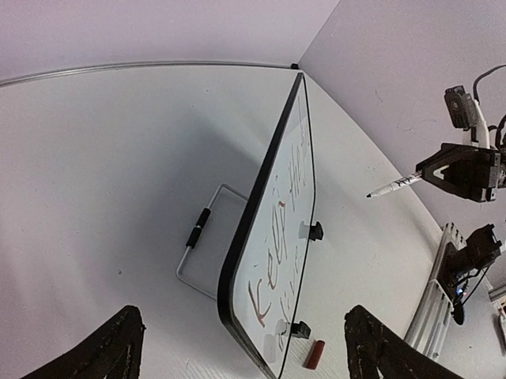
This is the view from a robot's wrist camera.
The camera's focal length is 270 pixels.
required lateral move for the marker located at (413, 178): Right
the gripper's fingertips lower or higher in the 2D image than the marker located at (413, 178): Lower
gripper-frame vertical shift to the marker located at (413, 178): Down: 2.5 centimeters
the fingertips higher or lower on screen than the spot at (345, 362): Higher
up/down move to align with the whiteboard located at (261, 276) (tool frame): Down: 2.4 centimeters
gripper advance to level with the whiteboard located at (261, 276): 4.8 centimeters
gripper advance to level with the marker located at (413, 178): 19.2 centimeters
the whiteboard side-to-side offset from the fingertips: Right: 0.8 centimeters
